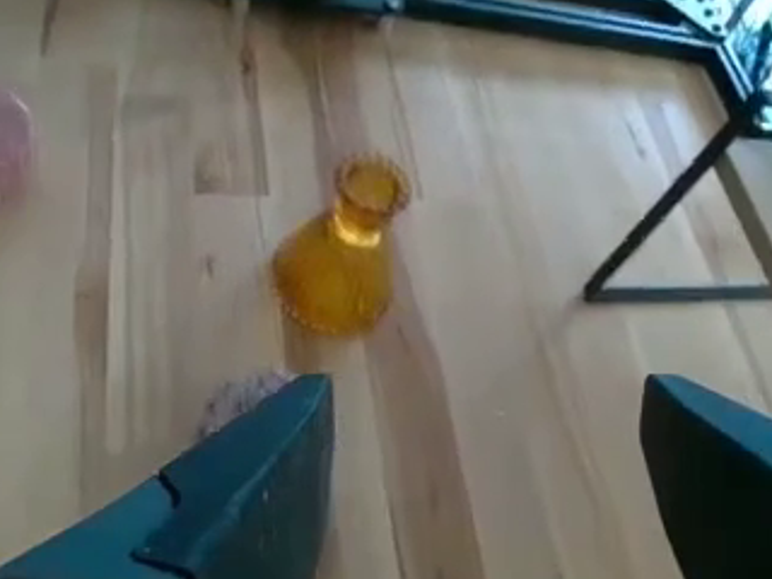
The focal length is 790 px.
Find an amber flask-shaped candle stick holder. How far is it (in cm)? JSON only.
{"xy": [334, 256], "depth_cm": 41.4}
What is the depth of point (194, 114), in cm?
48.0
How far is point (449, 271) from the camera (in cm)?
48.0
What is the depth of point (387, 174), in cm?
38.6
